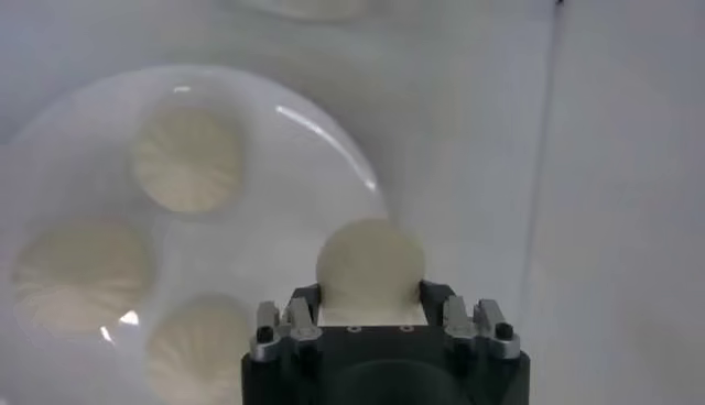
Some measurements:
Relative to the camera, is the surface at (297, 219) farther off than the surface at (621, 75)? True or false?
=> False
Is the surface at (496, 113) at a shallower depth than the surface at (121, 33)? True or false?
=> False
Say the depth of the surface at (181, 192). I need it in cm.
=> 27.5 cm
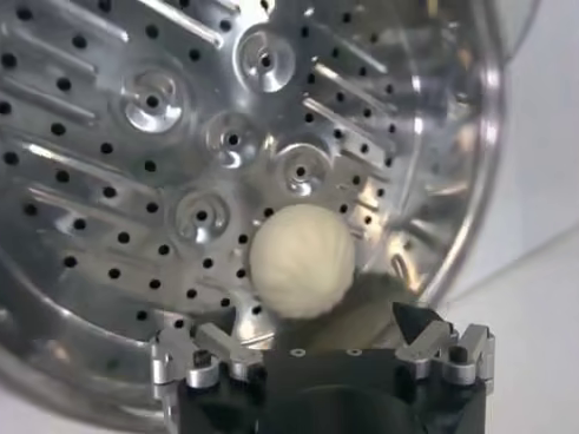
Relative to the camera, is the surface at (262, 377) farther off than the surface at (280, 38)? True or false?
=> False
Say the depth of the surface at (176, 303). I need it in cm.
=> 25.6 cm
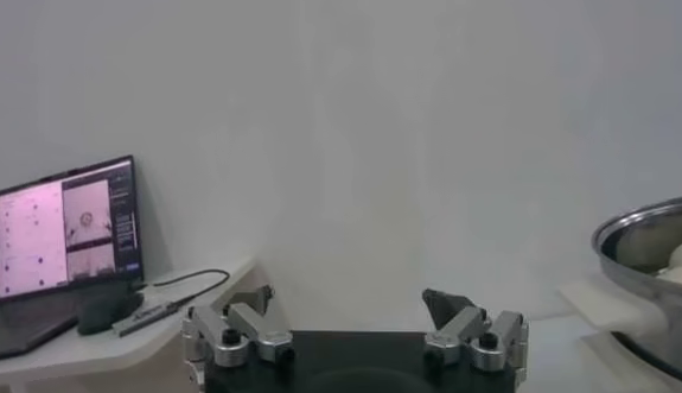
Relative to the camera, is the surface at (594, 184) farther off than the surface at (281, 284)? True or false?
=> False
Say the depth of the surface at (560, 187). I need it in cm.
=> 64.5 cm
